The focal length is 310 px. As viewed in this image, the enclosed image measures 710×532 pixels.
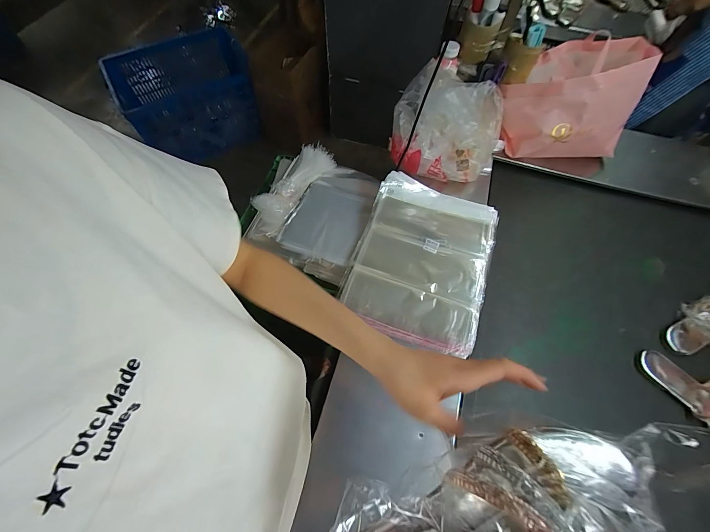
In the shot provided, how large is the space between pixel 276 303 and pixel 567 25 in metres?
1.460

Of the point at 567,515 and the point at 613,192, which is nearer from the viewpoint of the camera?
the point at 567,515

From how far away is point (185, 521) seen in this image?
0.209 metres

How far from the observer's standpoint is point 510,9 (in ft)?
2.104

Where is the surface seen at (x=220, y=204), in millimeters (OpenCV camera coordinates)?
(-143, -65, 324)

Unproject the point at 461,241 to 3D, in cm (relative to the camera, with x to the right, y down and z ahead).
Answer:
(24.3, -5.5, 70.0)

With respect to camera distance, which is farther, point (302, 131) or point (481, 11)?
point (302, 131)

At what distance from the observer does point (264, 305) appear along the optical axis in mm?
376

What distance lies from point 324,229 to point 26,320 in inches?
23.93

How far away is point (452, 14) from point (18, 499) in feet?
5.236

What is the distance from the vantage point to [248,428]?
0.301 m

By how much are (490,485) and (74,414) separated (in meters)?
0.266

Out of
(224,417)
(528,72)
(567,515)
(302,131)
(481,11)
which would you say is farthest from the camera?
(302,131)

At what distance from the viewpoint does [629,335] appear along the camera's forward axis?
25.52 inches

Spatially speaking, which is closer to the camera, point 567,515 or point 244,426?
point 567,515

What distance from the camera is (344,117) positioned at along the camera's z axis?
1710 millimetres

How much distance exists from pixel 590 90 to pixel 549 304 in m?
0.474

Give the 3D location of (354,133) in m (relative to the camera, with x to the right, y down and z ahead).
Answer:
(-0.001, -0.757, 1.754)

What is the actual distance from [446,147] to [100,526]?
746mm

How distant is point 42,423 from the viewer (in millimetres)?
149

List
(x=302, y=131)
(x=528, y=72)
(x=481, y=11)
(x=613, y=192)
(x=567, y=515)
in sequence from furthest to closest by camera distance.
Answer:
(x=302, y=131), (x=613, y=192), (x=528, y=72), (x=481, y=11), (x=567, y=515)

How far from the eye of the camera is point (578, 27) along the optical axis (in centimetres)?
111.2

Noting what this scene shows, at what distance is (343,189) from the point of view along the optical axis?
2.623ft
